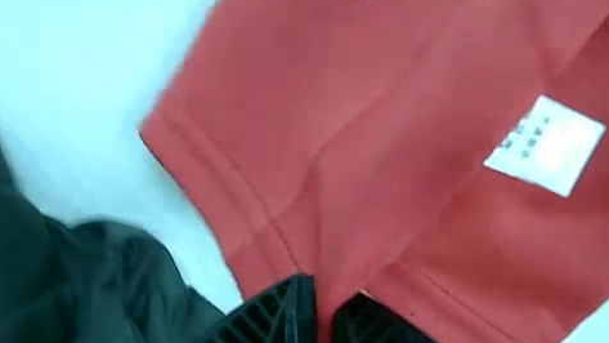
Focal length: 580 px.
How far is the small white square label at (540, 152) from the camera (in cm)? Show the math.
Physical size ≈ 2.8 cm
Edges: (526, 182), (564, 104)
Apparent size = √((564 − 526)² + (182 − 104)²) = 87 px
Distance from the camera = focal length × physical size / apparent size = 580 × 2.8 / 87 = 18.7 cm
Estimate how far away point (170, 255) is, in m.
0.22
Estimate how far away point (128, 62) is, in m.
0.20
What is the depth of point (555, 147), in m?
0.20
